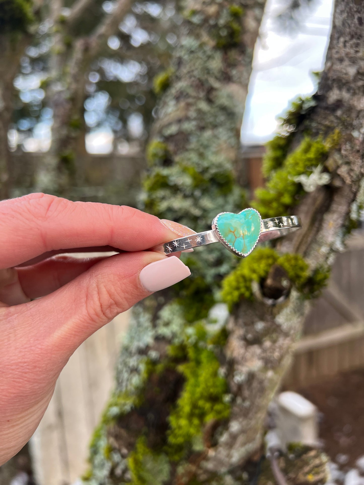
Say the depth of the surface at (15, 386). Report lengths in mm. 119 millimetres.
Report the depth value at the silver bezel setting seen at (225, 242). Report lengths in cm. 13.8 centimetres.
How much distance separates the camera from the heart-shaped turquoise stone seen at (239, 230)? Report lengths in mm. 140 millimetres.
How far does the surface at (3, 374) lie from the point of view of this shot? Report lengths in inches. 4.6 inches.
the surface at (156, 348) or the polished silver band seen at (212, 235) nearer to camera The polished silver band seen at (212, 235).
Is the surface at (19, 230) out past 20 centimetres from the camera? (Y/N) N.
